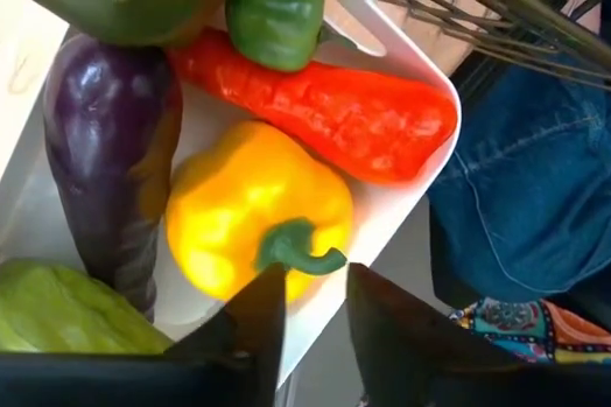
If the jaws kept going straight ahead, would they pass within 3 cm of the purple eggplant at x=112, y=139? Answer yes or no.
No.
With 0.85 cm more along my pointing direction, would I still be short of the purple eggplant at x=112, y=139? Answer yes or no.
Yes.
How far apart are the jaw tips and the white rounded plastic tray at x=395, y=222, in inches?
Distance is 2.6 in.
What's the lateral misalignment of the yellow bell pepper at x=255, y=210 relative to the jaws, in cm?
Estimate: 1.5 cm to the left.
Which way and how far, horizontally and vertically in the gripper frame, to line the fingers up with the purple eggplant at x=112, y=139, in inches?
The gripper should go 2.3 in to the left and 1.5 in up.
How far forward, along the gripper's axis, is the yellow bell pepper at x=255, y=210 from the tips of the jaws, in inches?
1.2 in ahead.
